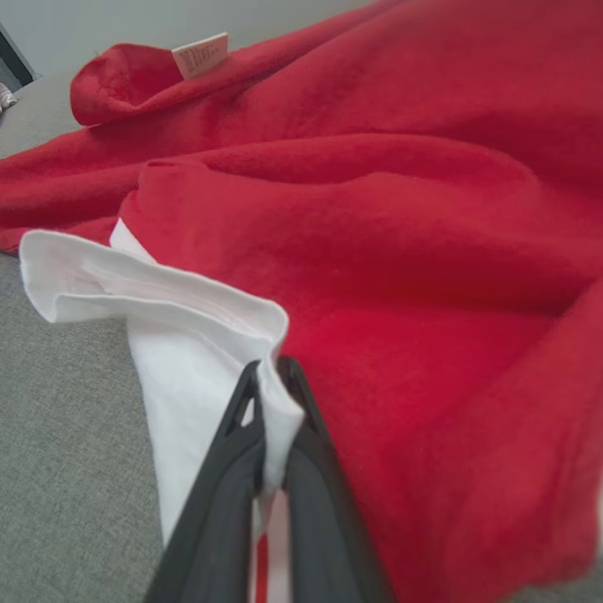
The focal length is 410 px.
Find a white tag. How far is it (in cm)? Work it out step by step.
Location: (204, 53)
Endpoints: (178, 65), (227, 48)
Apparent size = √((227 − 178)² + (65 − 48)²) = 52 px
Actual size ≈ 2.3 cm
Distance = focal length × actual size ÷ apparent size = 410 × 2.3 ÷ 52 = 18.1 cm
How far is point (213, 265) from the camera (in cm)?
13.7
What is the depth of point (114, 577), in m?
0.12
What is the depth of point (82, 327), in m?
0.18
